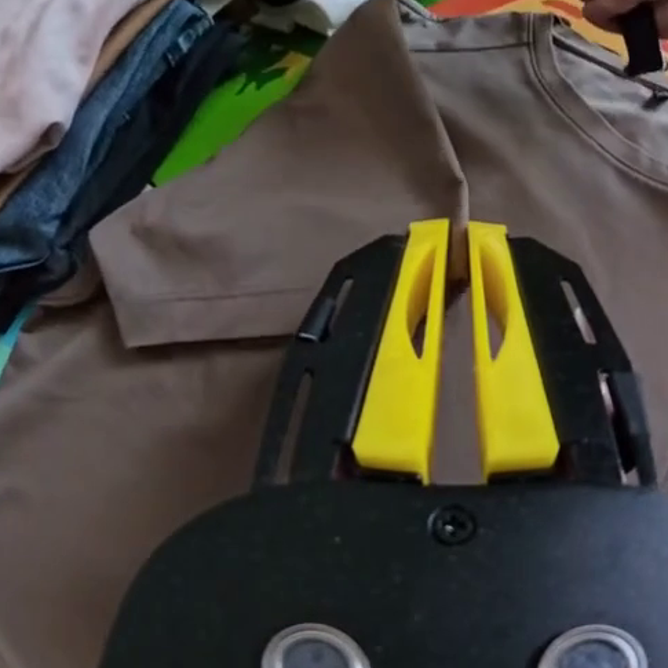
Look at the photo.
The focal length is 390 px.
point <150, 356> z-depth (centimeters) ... 26
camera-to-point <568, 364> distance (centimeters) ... 7
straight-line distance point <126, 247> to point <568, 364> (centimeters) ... 31
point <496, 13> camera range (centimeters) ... 29
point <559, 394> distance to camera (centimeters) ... 7
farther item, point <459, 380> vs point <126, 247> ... point <126, 247>
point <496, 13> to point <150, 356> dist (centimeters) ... 46
